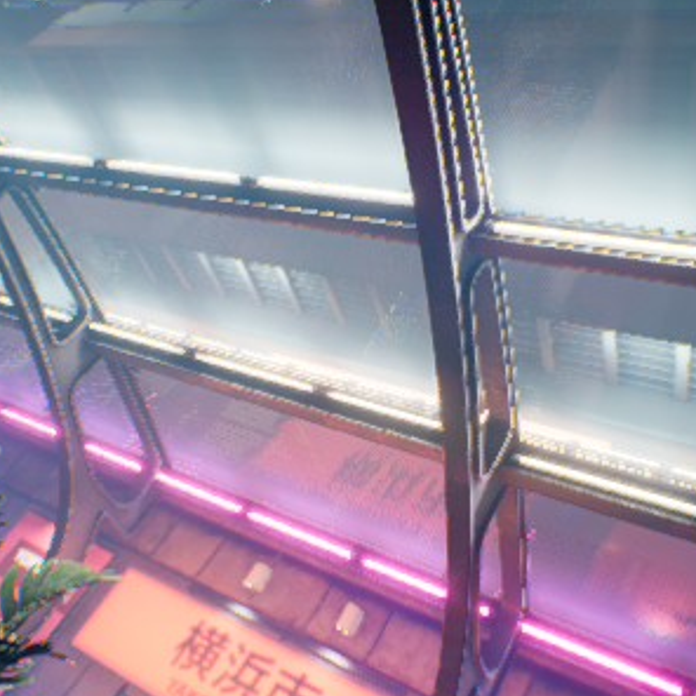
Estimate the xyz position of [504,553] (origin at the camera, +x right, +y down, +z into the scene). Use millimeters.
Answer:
(2012, 2654, 9337)

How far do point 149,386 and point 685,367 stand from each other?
23405 mm

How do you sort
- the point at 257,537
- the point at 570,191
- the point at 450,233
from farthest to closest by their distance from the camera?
the point at 570,191, the point at 257,537, the point at 450,233

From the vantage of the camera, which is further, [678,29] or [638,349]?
[638,349]

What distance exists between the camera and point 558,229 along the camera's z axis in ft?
20.3

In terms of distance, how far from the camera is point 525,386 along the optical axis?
66.5 ft

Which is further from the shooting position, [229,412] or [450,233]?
[229,412]

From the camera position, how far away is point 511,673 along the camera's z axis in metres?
10.4

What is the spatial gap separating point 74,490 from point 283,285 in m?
13.9

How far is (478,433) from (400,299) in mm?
15213

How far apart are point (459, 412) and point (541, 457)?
1.64m

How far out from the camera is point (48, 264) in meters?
28.3

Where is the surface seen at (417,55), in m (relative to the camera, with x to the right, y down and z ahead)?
(0.48, -1.94, 5.21)

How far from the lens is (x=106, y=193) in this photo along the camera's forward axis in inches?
361

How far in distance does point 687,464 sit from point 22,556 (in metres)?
15.1

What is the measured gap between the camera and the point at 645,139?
14.7m

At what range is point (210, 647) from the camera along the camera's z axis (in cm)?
1182

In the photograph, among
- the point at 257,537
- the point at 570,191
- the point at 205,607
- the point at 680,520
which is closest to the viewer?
the point at 680,520

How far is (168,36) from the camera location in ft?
67.9

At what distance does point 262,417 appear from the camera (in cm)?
4951

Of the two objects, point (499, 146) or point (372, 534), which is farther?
point (499, 146)

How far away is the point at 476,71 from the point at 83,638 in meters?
13.1

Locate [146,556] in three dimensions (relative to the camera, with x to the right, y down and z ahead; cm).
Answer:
(-370, 391, 1391)
